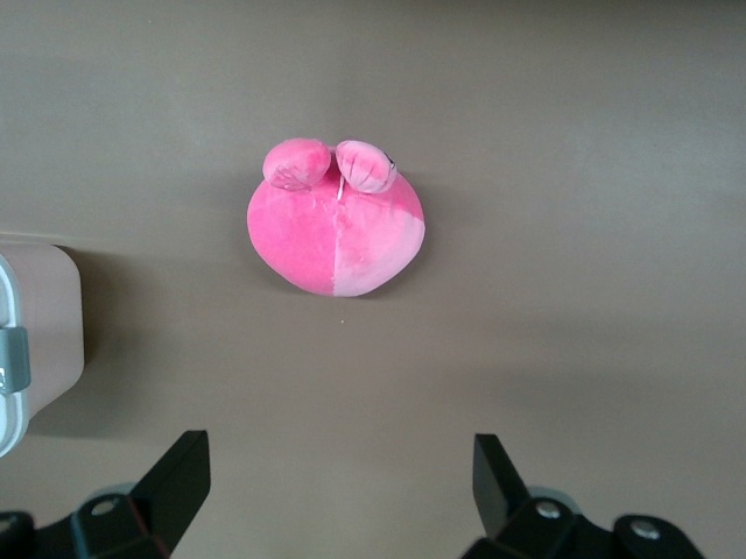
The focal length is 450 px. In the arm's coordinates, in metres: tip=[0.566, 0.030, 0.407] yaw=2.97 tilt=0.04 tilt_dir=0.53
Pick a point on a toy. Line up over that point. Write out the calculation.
Toy: pixel (335, 220)
Spot straight below the gripper: (373, 284)
Offset right in the picture ≈ -0.030 m
Offset up in the picture ≈ 0.080 m
Picture right, in the arm's axes = (cos(yaw), sin(yaw)) = (cos(2.97), sin(2.97)) = (-0.985, 0.171)
Picture up, in the arm's axes = (-sin(yaw), cos(yaw)) = (-0.171, -0.985)
Move = offset right * picture right + offset up * picture up = -0.030 * (-0.985, 0.171) + 0.080 * (-0.171, -0.985) = (0.016, -0.084) m
Goal = tip + move = (0.566, 0.030) + (0.016, -0.084) = (0.582, -0.054) m
Length of the move = sqrt(0.016^2 + (-0.084)^2) = 0.086 m
Lined up already (within 0.02 m)? 0.086 >= 0.02, so no
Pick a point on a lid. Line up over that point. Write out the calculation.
Lid: pixel (14, 338)
Spot straight below the gripper: (373, 284)
Offset right in the picture ≈ -0.348 m
Offset up in the picture ≈ -0.031 m
Picture right, in the arm's axes = (cos(yaw), sin(yaw)) = (cos(2.97), sin(2.97)) = (-0.985, 0.171)
Picture up, in the arm's axes = (-sin(yaw), cos(yaw)) = (-0.171, -0.985)
Move = offset right * picture right + offset up * picture up = -0.348 * (-0.985, 0.171) + (-0.031) * (-0.171, -0.985) = (0.348, -0.029) m
Goal = tip + move = (0.566, 0.030) + (0.348, -0.029) = (0.914, 0.001) m
Length of the move = sqrt(0.348^2 + (-0.029)^2) = 0.349 m
Lined up already (within 0.02 m)? 0.349 >= 0.02, so no
